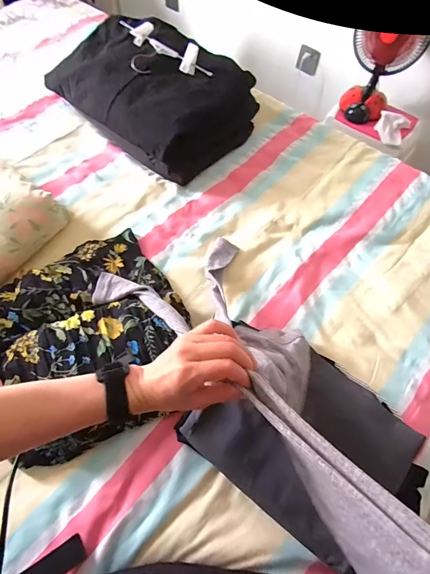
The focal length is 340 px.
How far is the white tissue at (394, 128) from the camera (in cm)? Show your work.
Edges: (398, 113), (383, 144)
Actual size: about 11.7 cm
Size in the image = sqrt((398 - 383)^2 + (144 - 113)^2) = 34 px
Depth = focal length * actual size / size in the image = 340 * 11.7 / 34 = 117.0 cm
